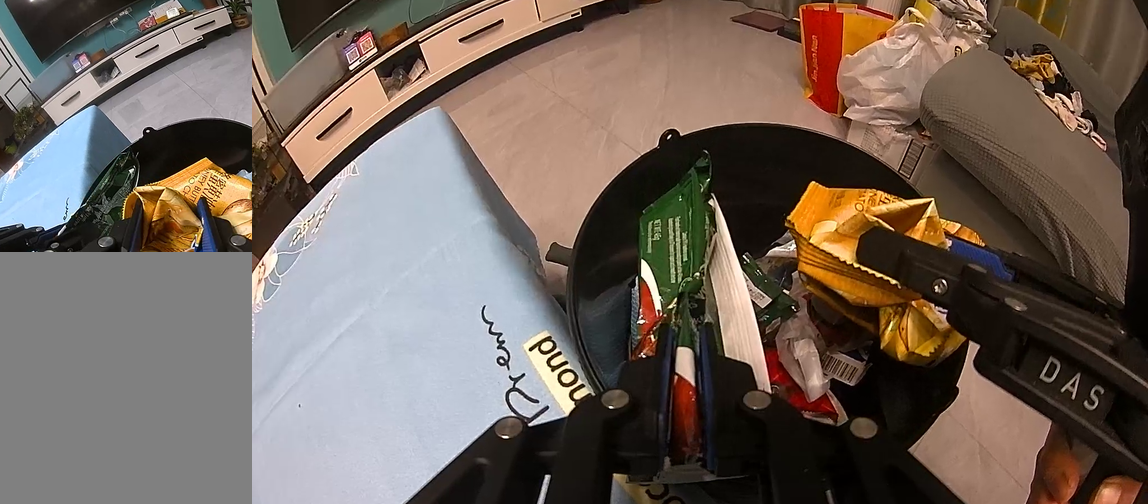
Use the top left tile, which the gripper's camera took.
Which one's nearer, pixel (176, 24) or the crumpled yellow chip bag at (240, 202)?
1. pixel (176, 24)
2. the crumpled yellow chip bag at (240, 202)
2.
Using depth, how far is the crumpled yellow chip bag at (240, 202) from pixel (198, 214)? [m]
0.03 metres.
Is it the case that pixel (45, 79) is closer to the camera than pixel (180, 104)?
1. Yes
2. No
2.
